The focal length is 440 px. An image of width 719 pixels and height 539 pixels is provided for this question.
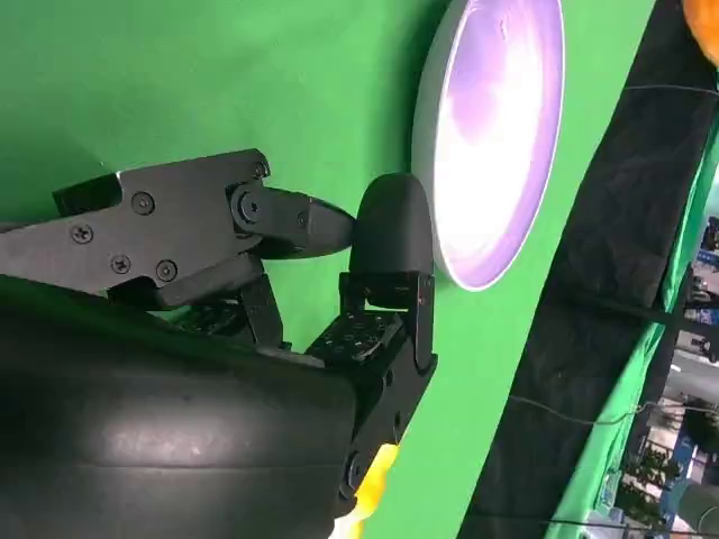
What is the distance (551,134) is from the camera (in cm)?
30.8

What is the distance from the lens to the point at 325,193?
18.6cm

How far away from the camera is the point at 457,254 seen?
27.6 centimetres

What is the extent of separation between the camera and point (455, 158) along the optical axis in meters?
0.254

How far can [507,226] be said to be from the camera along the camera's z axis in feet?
1.038

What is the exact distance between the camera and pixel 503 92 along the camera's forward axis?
0.267m

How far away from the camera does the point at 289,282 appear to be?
0.184 meters

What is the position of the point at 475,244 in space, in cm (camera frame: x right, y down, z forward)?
(7.8, -1.5, 29.4)

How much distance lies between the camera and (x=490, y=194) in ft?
0.960

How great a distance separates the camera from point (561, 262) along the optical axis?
3.629 feet

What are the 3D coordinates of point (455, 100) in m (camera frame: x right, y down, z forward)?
(0.053, -0.092, 0.240)
